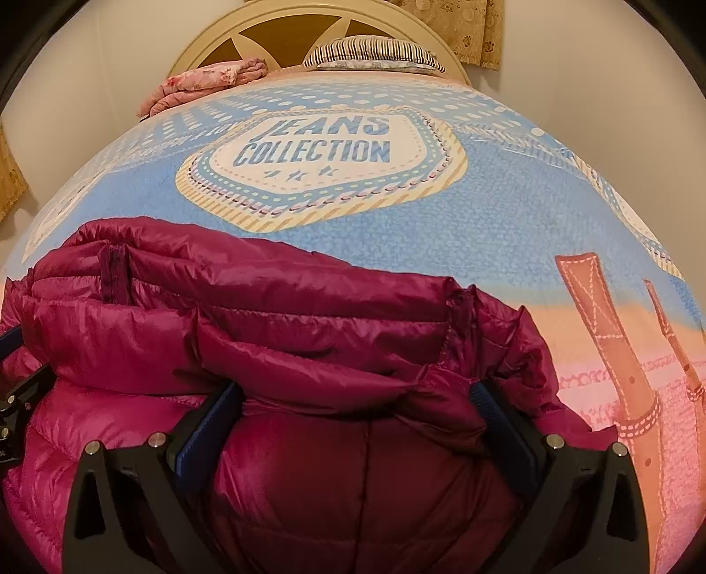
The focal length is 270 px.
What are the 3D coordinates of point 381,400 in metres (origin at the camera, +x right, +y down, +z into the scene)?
(0.010, 0.037, 0.098)

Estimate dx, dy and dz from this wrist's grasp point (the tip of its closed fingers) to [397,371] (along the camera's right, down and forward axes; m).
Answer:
(0.016, -0.009, -0.022)

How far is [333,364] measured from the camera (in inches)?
3.93

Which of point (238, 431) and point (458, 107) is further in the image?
point (458, 107)

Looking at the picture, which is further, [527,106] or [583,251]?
[527,106]

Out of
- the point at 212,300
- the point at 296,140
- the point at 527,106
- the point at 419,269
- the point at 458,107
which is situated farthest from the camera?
the point at 527,106

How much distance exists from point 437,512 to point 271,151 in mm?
333

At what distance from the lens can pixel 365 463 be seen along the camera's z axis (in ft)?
0.30

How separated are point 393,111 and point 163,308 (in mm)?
425

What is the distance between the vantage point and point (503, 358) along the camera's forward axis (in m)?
0.09

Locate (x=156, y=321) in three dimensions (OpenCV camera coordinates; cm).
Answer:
(-8.5, 0.8, 9.3)

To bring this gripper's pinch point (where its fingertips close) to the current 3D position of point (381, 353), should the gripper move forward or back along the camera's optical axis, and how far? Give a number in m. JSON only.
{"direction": "back", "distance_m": 0.024}

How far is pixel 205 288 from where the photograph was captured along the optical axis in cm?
9.6

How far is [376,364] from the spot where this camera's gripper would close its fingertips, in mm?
27

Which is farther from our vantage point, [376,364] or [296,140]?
[296,140]

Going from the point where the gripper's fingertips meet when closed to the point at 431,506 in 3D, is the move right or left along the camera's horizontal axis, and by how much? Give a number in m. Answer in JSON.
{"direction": "right", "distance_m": 0.028}

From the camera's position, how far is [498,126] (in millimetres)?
356

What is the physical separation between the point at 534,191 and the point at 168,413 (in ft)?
1.09

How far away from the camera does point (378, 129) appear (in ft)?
0.95

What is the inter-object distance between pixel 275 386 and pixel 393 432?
0.05 metres

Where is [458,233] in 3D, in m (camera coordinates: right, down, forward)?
(0.071, -0.048, 0.173)

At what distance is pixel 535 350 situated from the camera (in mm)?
83

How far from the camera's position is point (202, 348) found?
0.316 feet

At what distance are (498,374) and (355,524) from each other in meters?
0.08

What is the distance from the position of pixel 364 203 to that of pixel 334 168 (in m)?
0.07

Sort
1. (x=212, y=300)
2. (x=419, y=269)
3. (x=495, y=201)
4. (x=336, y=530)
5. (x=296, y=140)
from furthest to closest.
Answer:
(x=296, y=140)
(x=495, y=201)
(x=419, y=269)
(x=212, y=300)
(x=336, y=530)

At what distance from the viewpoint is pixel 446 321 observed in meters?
0.11
